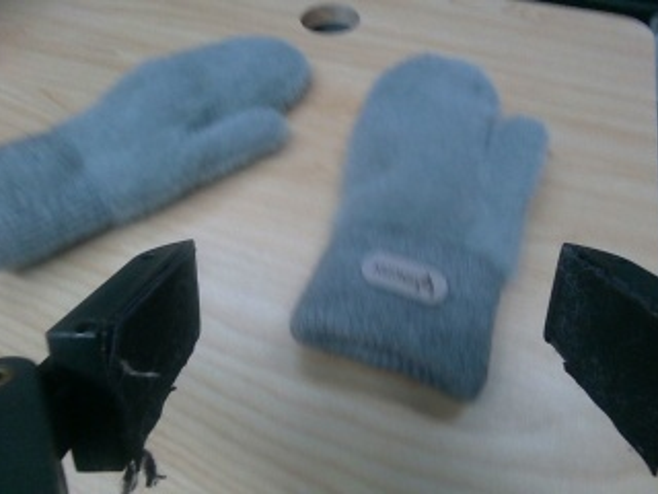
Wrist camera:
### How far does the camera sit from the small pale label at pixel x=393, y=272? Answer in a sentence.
The camera is separated from the small pale label at pixel x=393, y=272 by 19.0 centimeters.

